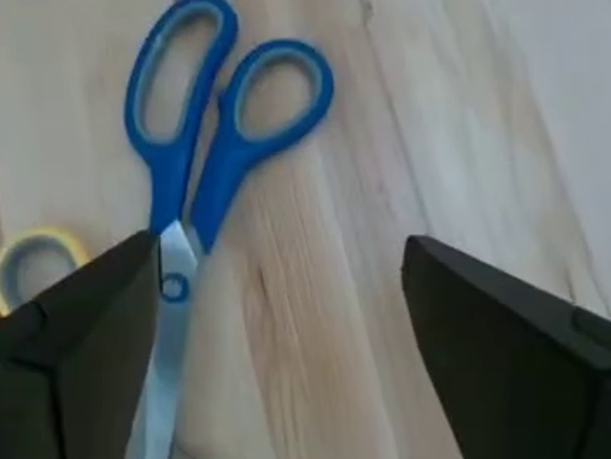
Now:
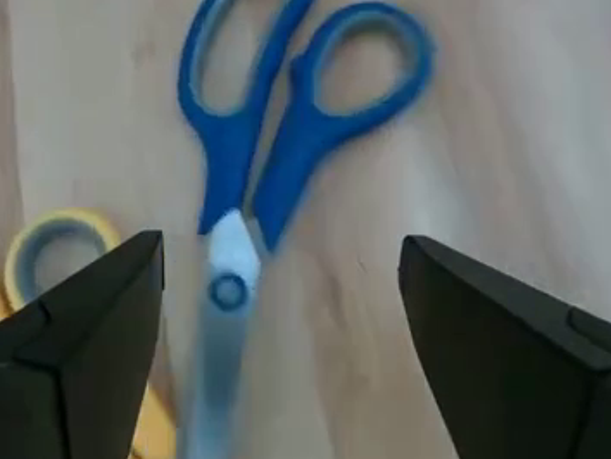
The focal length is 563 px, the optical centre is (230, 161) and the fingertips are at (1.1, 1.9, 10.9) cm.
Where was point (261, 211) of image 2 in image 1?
[197, 221]
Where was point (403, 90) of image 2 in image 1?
[310, 114]
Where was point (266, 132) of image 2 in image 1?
[199, 154]
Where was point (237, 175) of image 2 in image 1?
[177, 192]
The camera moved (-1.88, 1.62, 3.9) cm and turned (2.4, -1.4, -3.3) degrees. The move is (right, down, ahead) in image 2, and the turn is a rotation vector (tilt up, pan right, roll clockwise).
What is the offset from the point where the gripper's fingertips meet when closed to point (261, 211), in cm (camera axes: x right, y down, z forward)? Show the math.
In image 1: (197, 221)
Lens distortion: small
With the camera's turn undone = (197, 221) rotated by (-2.4, 1.4, 3.3) degrees = (207, 243)
Disparity in x = 207 − 261 = -54 px
Pixels from centre = 207 − 230 = -23 px
Depth = (focal length × move right − pixels from centre × move ahead) / disparity = (563 × (-1.88) − (-23) × 3.9) / (-54) = (-1058.44 − (-89.7)) / (-54) = -968.74 / (-54) = 17.9 cm
Right of the camera = (x − centre x) × depth / focal length = (261 − 230) × 17.9 / 563 = 1.0 cm
Down from the camera = (y − centre y) × depth / focal length = (211 − 161) × 17.9 / 563 = 1.6 cm
From the fingertips = (right, down, depth) − fingertips = (1.0, 1.6, 17.9) − (1.1, 1.9, 10.9) = (-0.1, -0.3, 7.0) cm
Would closing now pinch that exact spot? no
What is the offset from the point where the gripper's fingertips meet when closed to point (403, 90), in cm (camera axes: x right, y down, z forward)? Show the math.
In image 1: (310, 114)
Lens distortion: small
With the camera's turn undone = (310, 114) rotated by (-2.4, 1.4, 3.3) degrees = (326, 143)
Disparity in x = 326 − 403 = -77 px
Pixels from centre = 326 − 230 = 96 px
Depth = (focal length × move right − pixels from centre × move ahead) / disparity = (563 × (-1.88) − 96 × 3.9) / (-77) = (-1058.44 − 374.4) / (-77) = -1432.84 / (-77) = 18.6 cm
Right of the camera = (x − centre x) × depth / focal length = (403 − 230) × 18.6 / 563 = 5.7 cm
Down from the camera = (y − centre y) × depth / focal length = (90 − 161) × 18.6 / 563 = -2.3 cm
From the fingertips = (right, down, depth) − fingertips = (5.7, -2.3, 18.6) − (1.1, 1.9, 10.9) = (4.6, -4.2, 7.7) cm
Would closing now pinch that exact spot? no
